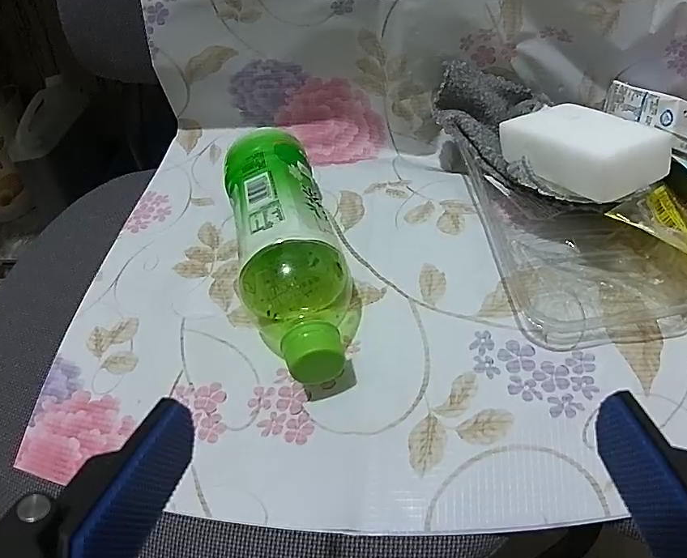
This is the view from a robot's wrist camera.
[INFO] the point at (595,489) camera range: 8 inches
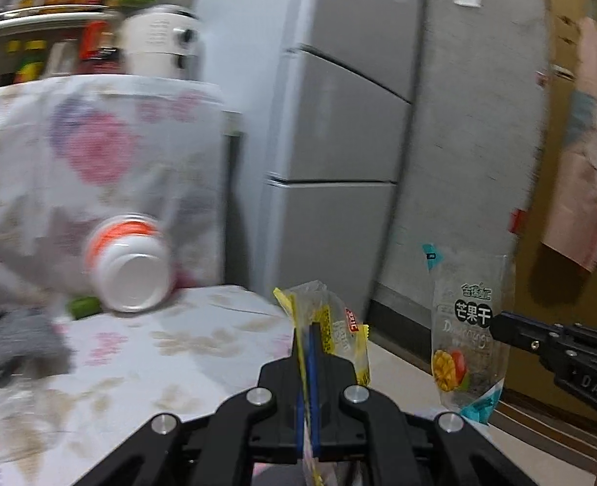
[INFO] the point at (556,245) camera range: 21 inches
